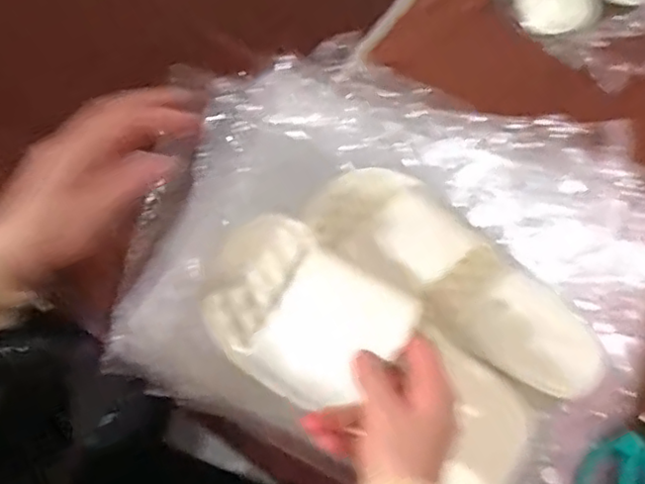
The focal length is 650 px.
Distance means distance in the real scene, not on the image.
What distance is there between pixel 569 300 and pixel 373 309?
0.21m

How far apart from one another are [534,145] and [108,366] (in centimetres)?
42.2

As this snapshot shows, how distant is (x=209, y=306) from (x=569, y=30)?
51.3 centimetres

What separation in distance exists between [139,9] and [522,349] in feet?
2.17

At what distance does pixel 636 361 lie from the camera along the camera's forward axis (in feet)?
1.84

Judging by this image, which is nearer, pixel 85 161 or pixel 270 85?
pixel 85 161

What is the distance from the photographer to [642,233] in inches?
21.81

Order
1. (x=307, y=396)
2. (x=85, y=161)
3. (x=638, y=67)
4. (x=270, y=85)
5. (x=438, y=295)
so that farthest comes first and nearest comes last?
1. (x=638, y=67)
2. (x=270, y=85)
3. (x=438, y=295)
4. (x=307, y=396)
5. (x=85, y=161)

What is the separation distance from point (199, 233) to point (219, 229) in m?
0.02

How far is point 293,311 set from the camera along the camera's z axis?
0.46 m

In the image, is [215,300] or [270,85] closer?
[215,300]

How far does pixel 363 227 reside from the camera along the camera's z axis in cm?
57.3

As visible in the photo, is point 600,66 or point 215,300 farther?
point 600,66

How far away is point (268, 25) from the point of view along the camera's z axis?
0.89 m

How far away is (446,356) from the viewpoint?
20.06 inches

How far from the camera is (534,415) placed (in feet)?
1.73

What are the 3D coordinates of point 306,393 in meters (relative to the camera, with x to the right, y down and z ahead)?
(-0.012, 0.107, 0.464)

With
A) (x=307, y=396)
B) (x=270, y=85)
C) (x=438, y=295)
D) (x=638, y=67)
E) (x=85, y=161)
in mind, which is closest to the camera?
(x=85, y=161)

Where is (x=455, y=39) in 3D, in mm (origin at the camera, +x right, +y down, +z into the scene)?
(148, -227, 730)

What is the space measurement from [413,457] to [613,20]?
1.841 ft

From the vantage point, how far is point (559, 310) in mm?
572

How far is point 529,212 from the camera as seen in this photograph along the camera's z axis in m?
0.59

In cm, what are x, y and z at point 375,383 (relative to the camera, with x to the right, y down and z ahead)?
(3.4, 9.1, 42.6)
